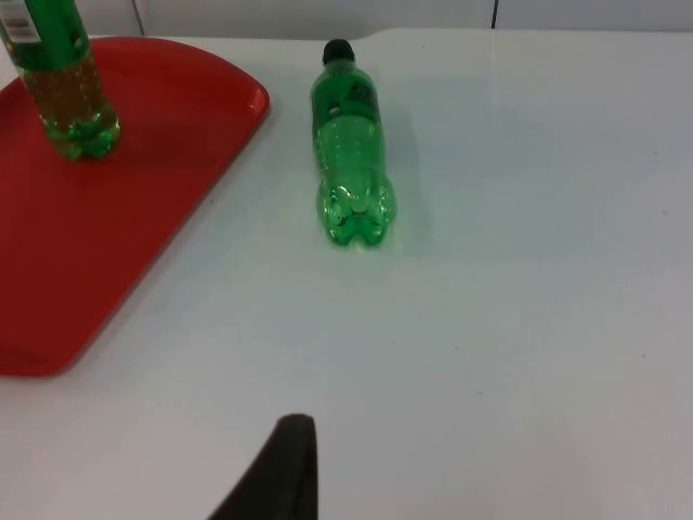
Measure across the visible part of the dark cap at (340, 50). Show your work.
True size ≈ 2.6 cm
Edge pixels: (324, 52), (352, 49)
Size in the image = √((352 − 324)² + (52 − 49)²) = 28 px
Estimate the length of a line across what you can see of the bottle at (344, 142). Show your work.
True size ≈ 5.6 cm
Edge pixels: (314, 145), (384, 140)
Size in the image = √((384 − 314)² + (145 − 140)²) = 70 px
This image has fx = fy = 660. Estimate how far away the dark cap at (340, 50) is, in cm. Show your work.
Depth = focal length × true size / size in the image = 660 × 2.6 / 28 = 61.3 cm
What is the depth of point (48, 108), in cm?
55.1
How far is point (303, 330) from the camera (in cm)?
46.3
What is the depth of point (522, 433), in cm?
40.6
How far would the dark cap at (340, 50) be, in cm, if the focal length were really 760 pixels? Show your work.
Depth = focal length × true size / size in the image = 760 × 2.6 / 28 = 70.6 cm
